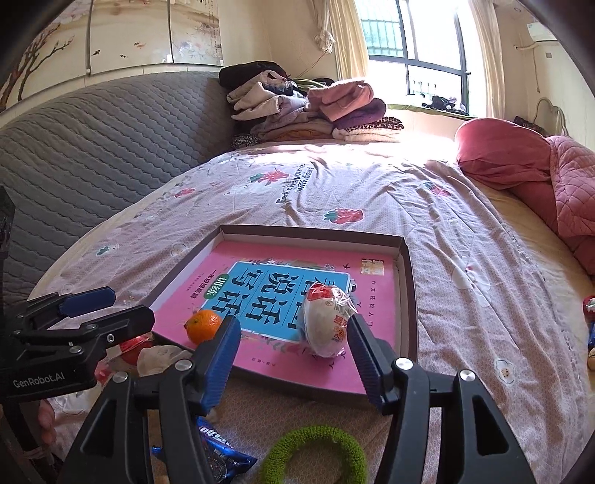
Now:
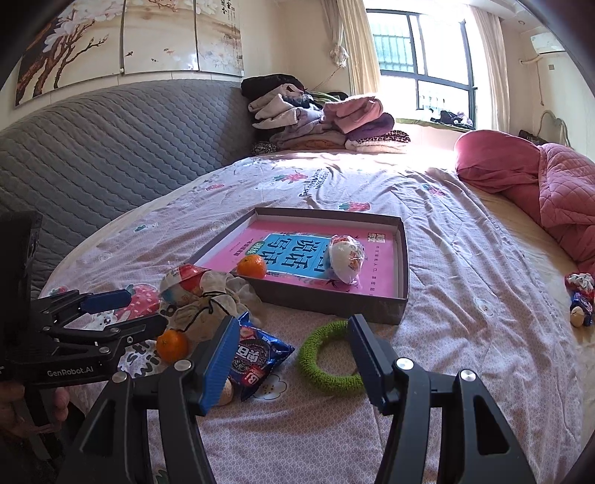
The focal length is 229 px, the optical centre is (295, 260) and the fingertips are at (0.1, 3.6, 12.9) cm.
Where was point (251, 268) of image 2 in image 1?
[202, 334]
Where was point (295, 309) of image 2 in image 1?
[262, 389]
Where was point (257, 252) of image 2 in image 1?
[218, 293]
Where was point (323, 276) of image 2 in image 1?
[299, 337]
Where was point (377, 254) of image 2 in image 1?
[373, 295]
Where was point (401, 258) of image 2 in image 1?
[406, 304]
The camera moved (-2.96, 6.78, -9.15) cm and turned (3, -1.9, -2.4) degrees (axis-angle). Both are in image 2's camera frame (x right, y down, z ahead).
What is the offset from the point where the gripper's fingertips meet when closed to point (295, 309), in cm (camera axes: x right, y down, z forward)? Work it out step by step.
In image 1: (262, 389)
Lens distortion: too large to triangulate
Depth ≈ 26.7 cm
Right of the camera = (x - centre x) · depth / focal length = (295 - 295) · 26.7 / 229 = 0.0 cm
Down from the camera = (y - centre y) · depth / focal length = (309 - 260) · 26.7 / 229 = 5.7 cm
From the fingertips = (right, down, depth) - fingertips = (0.0, 5.7, 26.7) - (0.1, 3.6, 12.9) = (-0.1, 2.1, 13.8) cm
Between the fingers? no
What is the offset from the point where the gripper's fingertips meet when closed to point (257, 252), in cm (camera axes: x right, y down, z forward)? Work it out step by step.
In image 1: (218, 293)
Lens distortion: small
Without the rotation = (218, 293) rotated by (-3, 1.9, 2.4) degrees = (224, 302)
Shift in y = 302 - 252 = 50 px
Pixels from centre = 302 - 260 = 42 px
Depth = (focal length · move down - pixels from centre · move ahead) / shift = (229 · 6.78 - 42 · (-9.15)) / 50 = (1552.62 - (-384.3)) / 50 = 1936.92 / 50 = 38.7 cm
Right of the camera = (x - centre x) · depth / focal length = (257 - 295) · 38.7 / 229 = -6.4 cm
Down from the camera = (y - centre y) · depth / focal length = (252 - 260) · 38.7 / 229 = -1.4 cm
From the fingertips = (right, down, depth) - fingertips = (-6.4, -1.4, 38.7) - (0.1, 3.6, 12.9) = (-6.5, -5.0, 25.8) cm
Between the fingers? no
